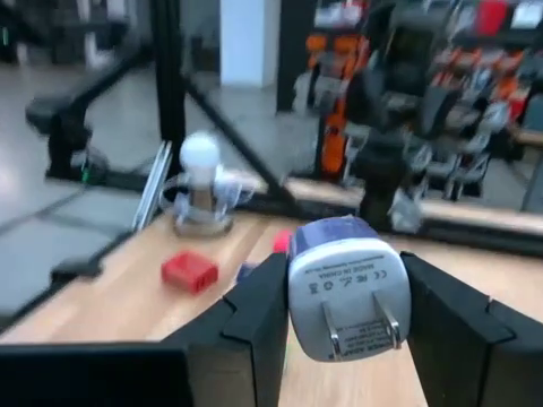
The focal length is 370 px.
Which is closer to the camera if you compare pixel [13, 191] and the white-and-purple plug-in charger near [342, 277]?
Answer: white-and-purple plug-in charger near [342, 277]
In this picture, how far from the camera is pixel [76, 196]? [mm] Just the number.
Answer: 2647
Work out how far pixel [365, 349] is from the camera's viewpoint. [mm] Just the number.
Answer: 86
Which would the camera see as farther away: pixel [337, 162] or pixel [384, 197]?
Answer: pixel [337, 162]
Distance of pixel [326, 383] from the lens? [mm] Just the number.
Answer: 339
Check: pixel [206, 115] nearer than 430 millimetres to camera? Answer yes or no.
Answer: No
Distance from pixel [326, 383] to the white-and-purple plug-in charger near [342, 277]? [mm] Just the number.
Answer: 299
